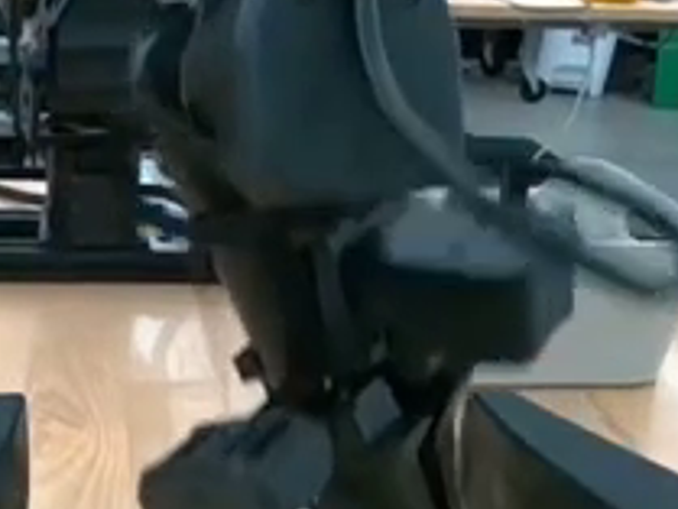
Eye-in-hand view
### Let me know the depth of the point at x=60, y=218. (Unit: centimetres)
60.7 cm

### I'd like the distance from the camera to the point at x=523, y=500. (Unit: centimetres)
9.4 cm

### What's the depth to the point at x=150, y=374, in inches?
20.5 in

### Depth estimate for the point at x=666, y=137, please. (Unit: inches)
161.2 in

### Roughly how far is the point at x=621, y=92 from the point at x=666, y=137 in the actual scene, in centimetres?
67.0 cm

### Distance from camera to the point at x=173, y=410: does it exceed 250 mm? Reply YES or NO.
YES

